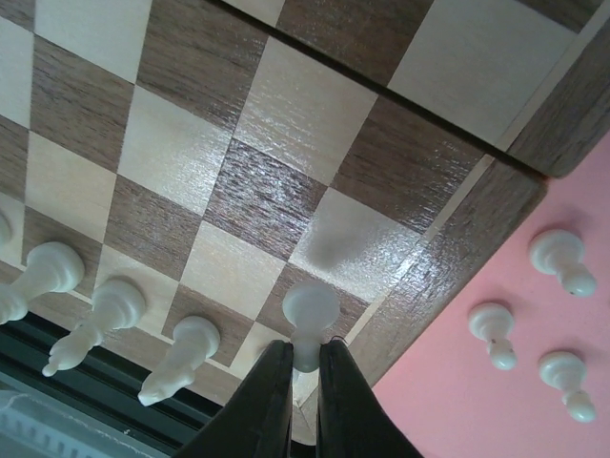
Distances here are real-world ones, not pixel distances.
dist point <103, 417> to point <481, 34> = 27.6 centimetres
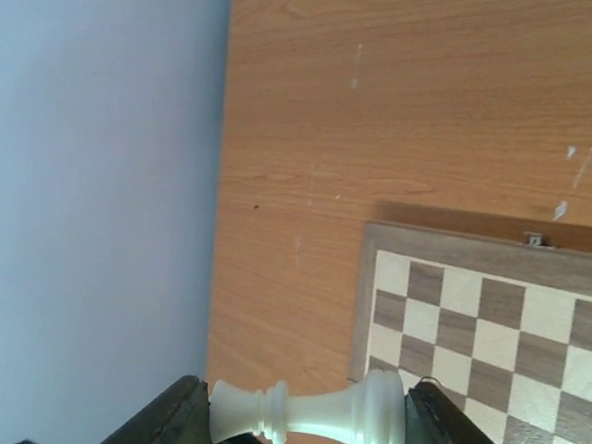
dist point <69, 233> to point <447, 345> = 44.7 centimetres
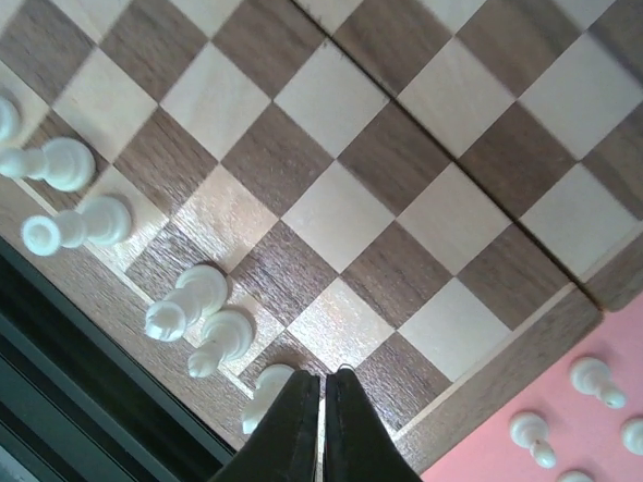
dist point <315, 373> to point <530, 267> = 9.0 centimetres
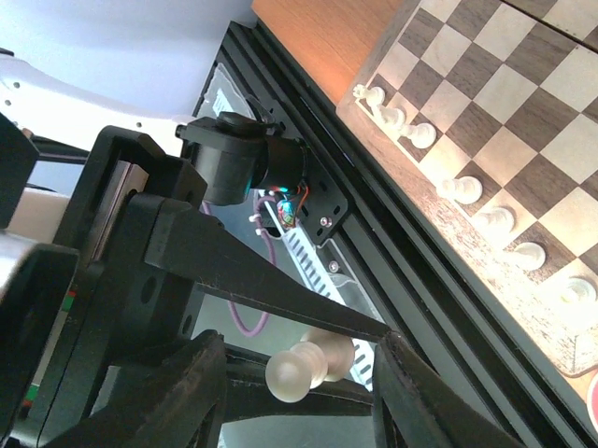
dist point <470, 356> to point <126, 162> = 28.7 centimetres
